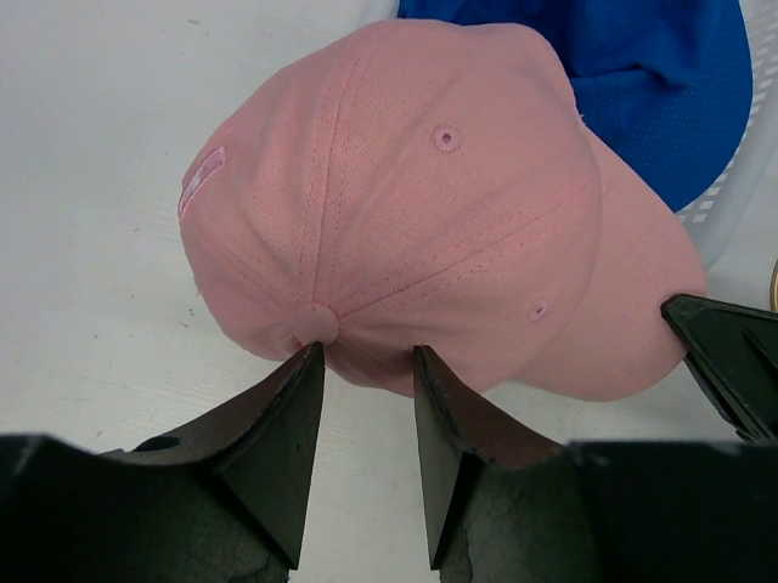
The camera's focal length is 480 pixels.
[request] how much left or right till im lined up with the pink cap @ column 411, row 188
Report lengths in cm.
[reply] right 1.2 centimetres
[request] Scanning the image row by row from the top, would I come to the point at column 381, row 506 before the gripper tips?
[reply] nope
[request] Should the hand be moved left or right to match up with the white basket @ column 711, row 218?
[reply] right
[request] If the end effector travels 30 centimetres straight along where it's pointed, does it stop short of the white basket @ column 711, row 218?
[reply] nope
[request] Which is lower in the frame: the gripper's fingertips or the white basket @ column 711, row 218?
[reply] the gripper's fingertips
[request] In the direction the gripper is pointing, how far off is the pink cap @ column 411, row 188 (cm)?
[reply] roughly 3.4 centimetres
